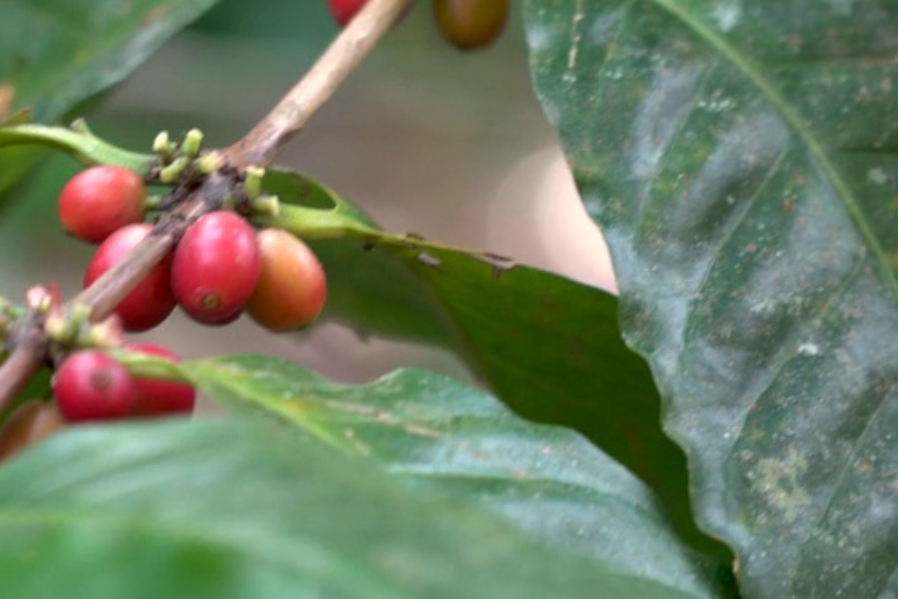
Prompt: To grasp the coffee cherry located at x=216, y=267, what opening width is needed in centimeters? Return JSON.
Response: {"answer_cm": 1}

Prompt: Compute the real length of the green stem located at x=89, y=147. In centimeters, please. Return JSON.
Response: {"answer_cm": 2}

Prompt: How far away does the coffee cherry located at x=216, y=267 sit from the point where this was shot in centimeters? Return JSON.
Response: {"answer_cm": 27}

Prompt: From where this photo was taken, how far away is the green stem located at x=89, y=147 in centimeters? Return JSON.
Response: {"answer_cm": 30}

